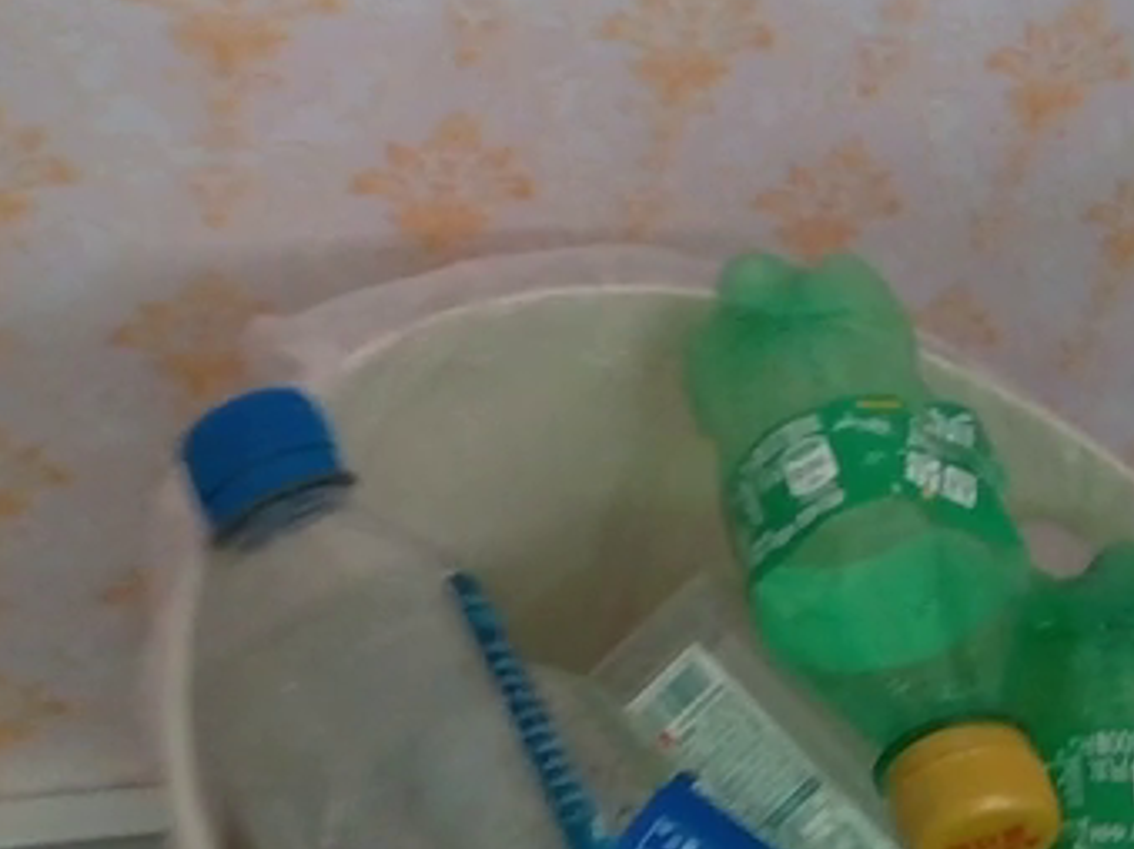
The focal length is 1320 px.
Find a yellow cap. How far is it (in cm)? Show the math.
Pixel: (975, 813)
Endpoints: (901, 837), (1042, 767)
Size in the image = sqrt((1042 - 901)^2 + (837 - 767)^2) = 157 px
True size ≈ 3.0 cm
Depth = focal length * true size / size in the image = 1320 * 3.0 / 157 = 25.2 cm
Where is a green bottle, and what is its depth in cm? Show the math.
Pixel: (888, 573)
Endpoints: (749, 604), (1011, 522)
Size in the image = sqrt((1011 - 749)^2 + (604 - 522)^2) = 275 px
True size ≈ 6.1 cm
Depth = focal length * true size / size in the image = 1320 * 6.1 / 275 = 29.3 cm
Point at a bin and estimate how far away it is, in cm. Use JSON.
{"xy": [500, 396], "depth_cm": 37.2}
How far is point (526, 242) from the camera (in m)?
0.449
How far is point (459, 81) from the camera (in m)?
0.408
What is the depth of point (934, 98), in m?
0.457
